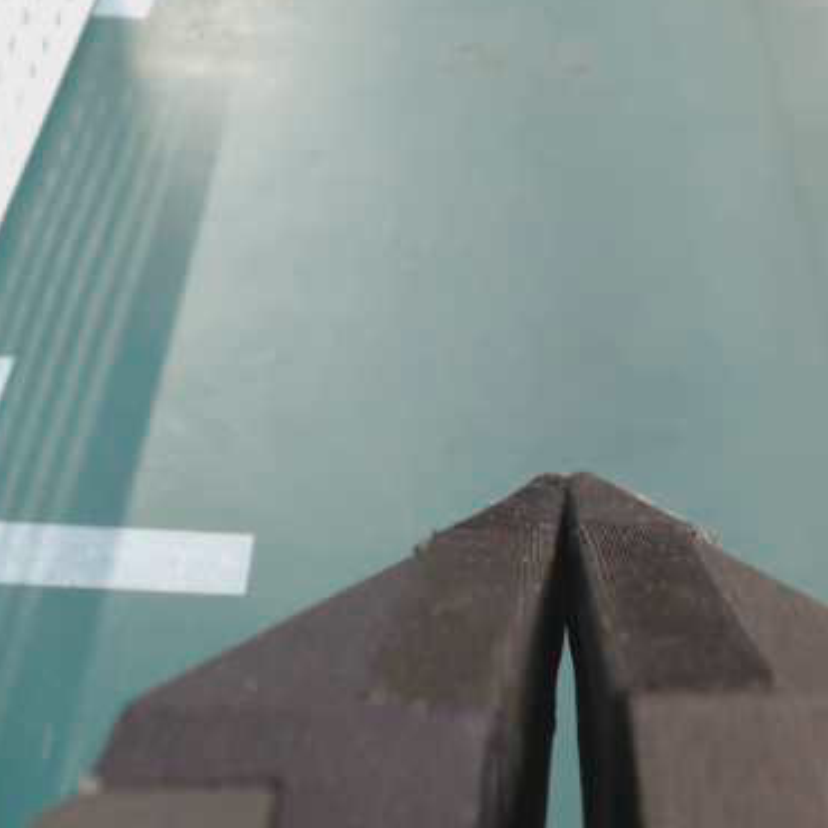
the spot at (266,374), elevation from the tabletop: 0.0 centimeters
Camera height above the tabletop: 25.6 centimeters
